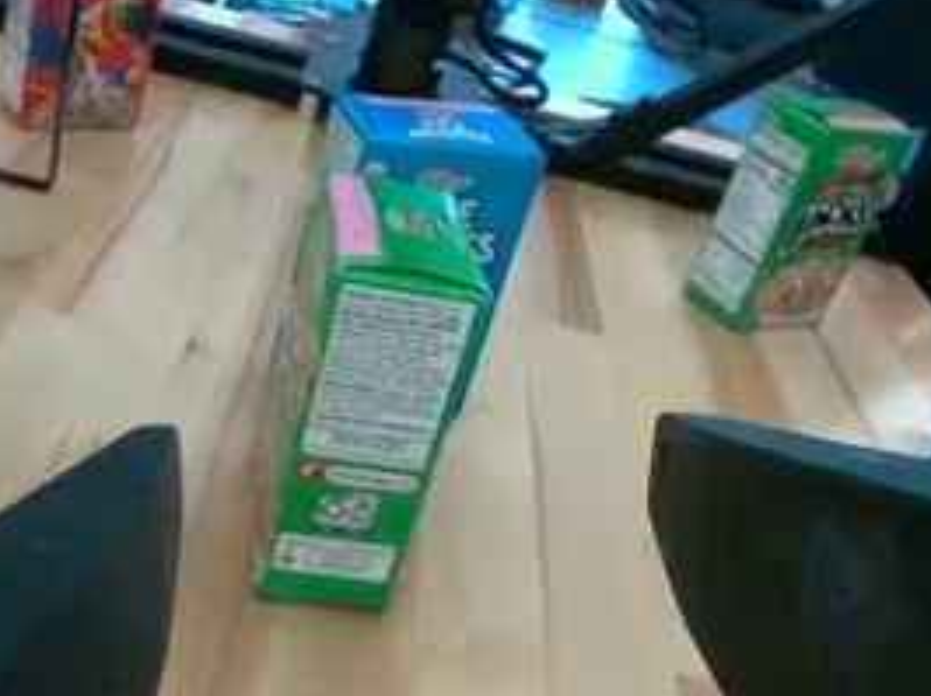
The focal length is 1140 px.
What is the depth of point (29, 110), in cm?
63.2
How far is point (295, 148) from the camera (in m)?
0.71
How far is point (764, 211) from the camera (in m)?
0.60
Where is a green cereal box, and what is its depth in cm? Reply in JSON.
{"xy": [386, 313], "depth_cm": 30.8}
